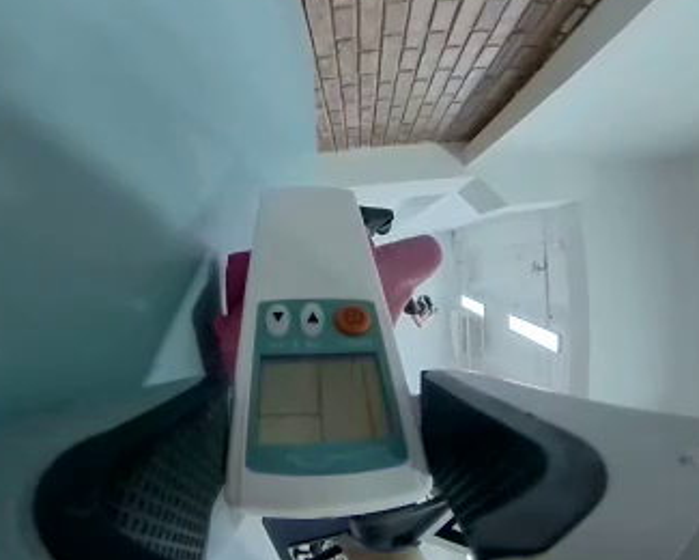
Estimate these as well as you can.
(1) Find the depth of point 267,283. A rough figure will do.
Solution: ~11 cm
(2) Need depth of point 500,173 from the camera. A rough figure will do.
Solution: ~149 cm
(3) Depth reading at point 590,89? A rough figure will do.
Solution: ~68 cm
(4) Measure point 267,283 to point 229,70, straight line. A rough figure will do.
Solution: ~19 cm
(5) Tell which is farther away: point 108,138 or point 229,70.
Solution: point 229,70
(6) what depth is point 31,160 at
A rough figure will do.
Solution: ~6 cm
